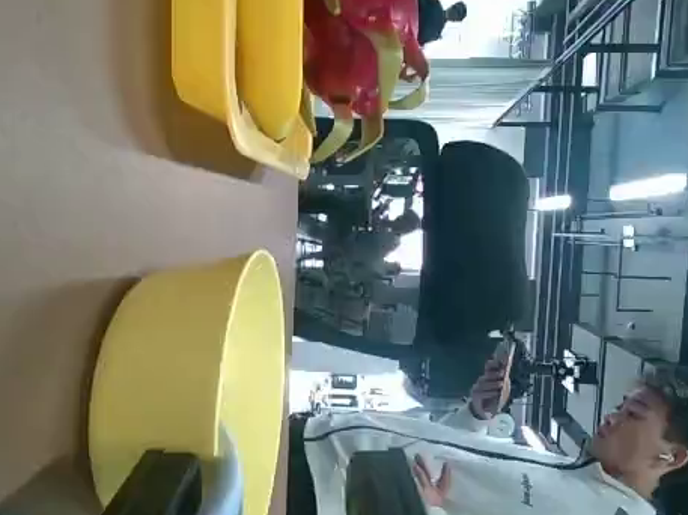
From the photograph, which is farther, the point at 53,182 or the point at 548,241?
the point at 548,241

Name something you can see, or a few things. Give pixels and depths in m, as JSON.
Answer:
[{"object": "seated person", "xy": [551, 485], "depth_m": 1.076}]

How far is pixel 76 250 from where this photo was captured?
0.569ft

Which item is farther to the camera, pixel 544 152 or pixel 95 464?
pixel 544 152

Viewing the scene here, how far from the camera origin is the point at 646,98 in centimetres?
575.6

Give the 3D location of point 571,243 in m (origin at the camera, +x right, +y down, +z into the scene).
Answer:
(2.446, -0.146, 6.418)

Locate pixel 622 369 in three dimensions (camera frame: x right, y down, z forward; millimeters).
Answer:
(2760, 1121, 5848)

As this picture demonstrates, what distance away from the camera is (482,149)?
1.208 m

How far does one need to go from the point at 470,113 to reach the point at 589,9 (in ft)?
4.806

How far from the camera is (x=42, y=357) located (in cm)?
15.6

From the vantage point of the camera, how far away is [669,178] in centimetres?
416.7

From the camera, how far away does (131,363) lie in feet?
0.574

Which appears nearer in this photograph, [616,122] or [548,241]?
[616,122]

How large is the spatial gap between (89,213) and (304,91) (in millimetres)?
210

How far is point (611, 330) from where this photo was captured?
19.890ft

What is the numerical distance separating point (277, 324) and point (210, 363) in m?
0.100

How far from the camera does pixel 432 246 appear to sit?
119.5 cm

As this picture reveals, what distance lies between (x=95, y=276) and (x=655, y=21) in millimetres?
6375
